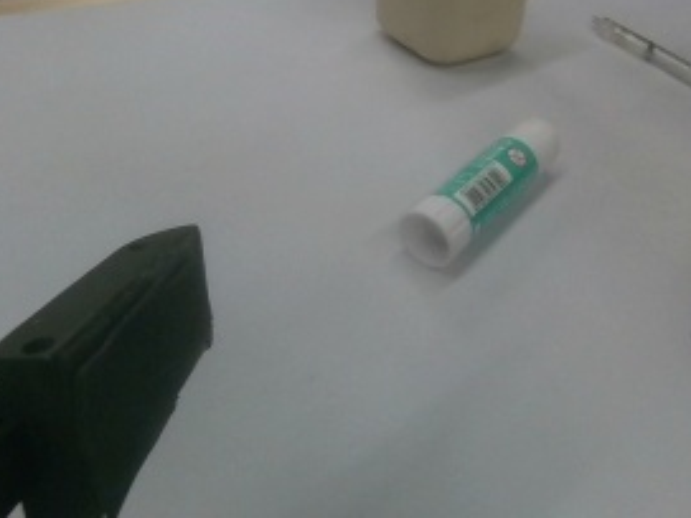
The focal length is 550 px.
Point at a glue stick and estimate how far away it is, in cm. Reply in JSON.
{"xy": [486, 186], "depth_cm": 22.2}
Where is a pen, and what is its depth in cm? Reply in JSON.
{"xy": [610, 29], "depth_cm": 40.7}
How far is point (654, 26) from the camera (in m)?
0.443
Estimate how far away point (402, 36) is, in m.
0.358
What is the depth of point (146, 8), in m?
0.385
